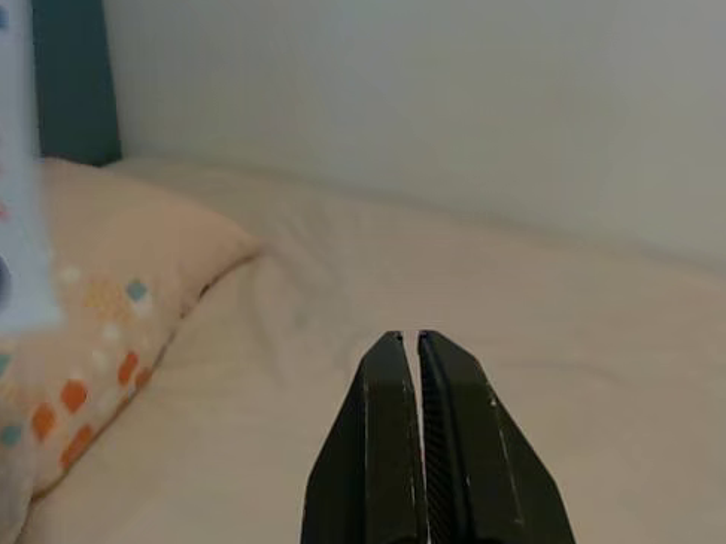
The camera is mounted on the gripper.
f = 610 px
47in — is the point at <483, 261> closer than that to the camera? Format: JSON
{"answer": true}
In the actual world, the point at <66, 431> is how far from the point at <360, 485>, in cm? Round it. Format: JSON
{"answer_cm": 53}
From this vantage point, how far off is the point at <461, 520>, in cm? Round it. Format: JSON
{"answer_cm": 7}
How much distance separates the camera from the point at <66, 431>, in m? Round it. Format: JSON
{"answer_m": 0.52}
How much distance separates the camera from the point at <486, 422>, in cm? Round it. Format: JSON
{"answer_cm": 8}
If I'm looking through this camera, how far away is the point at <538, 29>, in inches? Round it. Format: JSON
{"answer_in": 35}
